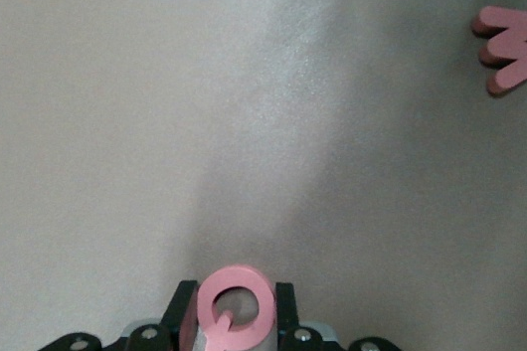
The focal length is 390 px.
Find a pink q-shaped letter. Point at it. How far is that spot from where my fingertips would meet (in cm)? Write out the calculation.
Where the fingertips would meet: pixel (235, 316), depth ≈ 16.4 cm
Pink q-shaped letter: pixel (224, 337), depth ≈ 15.3 cm
Forward = object depth - fingertip depth = 15.3 - 16.4 = -1.1 cm
Right of the fingertips ≈ -0.4 cm
Down from the fingertips ≈ 0.4 cm
Total distance = √(forward² + right² + down²) = √((-1.1)² + (-0.4)² + 0.4²) = 1.2 cm
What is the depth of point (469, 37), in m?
0.169
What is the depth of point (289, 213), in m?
0.164
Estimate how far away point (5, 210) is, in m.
0.173
